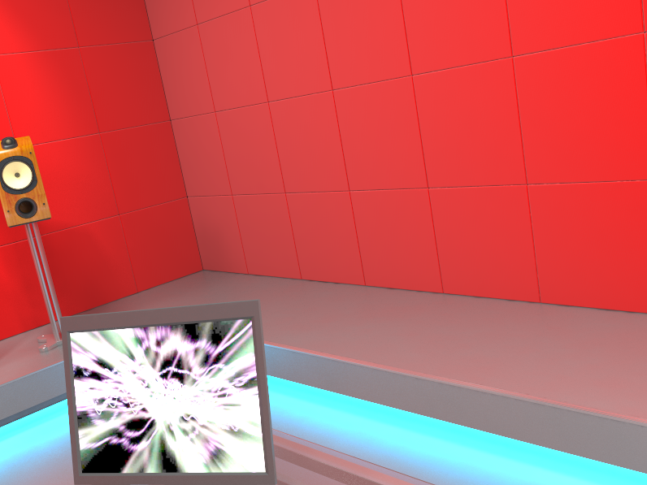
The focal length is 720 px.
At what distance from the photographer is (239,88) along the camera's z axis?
4.04 meters

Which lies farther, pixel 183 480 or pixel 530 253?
pixel 530 253

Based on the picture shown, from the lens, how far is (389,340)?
287cm

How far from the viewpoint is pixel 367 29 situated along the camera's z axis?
327 cm

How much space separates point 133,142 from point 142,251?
2.22 feet

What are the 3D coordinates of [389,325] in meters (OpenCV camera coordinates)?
(0.28, 0.35, 3.05)

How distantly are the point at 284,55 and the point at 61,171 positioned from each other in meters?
1.48

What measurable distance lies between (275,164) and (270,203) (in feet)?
0.80

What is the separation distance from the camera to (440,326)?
2928mm

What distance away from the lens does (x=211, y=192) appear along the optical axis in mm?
4501

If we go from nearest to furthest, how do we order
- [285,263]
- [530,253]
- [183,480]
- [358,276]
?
[183,480]
[530,253]
[358,276]
[285,263]

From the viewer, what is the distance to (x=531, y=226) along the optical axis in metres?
2.93

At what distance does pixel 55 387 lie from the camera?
334cm

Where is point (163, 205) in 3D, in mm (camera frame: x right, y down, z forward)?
(-1021, -239, 4601)

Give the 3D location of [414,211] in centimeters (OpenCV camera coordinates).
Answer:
(42, -14, 335)

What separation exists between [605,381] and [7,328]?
3.14 meters

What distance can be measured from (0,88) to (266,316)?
6.34ft

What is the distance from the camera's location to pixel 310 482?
1057 mm

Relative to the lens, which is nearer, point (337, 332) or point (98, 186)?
point (337, 332)

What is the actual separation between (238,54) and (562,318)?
7.39ft

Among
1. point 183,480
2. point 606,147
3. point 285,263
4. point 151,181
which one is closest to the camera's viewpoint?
point 183,480

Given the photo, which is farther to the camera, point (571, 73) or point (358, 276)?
point (358, 276)

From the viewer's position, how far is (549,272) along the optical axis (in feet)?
9.59
